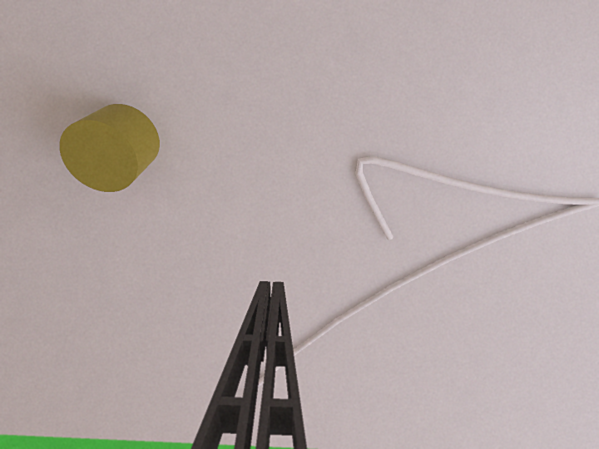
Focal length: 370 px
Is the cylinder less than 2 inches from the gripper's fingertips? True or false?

false

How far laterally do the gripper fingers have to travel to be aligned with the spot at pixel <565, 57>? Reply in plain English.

5.0 inches to the right, approximately.

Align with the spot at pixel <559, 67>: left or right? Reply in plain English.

Right, no doubt.

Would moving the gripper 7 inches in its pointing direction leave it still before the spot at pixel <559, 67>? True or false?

false

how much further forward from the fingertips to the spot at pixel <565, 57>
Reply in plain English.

Estimated 3.1 inches.

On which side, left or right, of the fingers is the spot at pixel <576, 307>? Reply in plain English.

I'm going with right.

